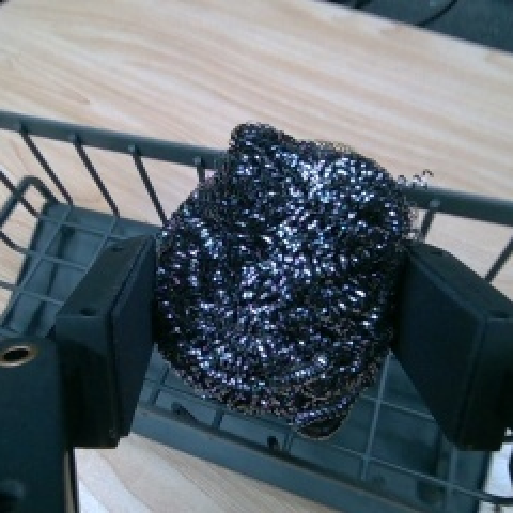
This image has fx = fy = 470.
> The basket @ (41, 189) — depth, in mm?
I'd estimate 235 mm.
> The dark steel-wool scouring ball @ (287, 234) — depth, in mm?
I'd estimate 89 mm.
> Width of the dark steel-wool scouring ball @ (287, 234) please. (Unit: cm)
I'd estimate 5.1 cm.
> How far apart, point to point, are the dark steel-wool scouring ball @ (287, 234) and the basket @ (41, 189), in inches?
About 7.2 in.
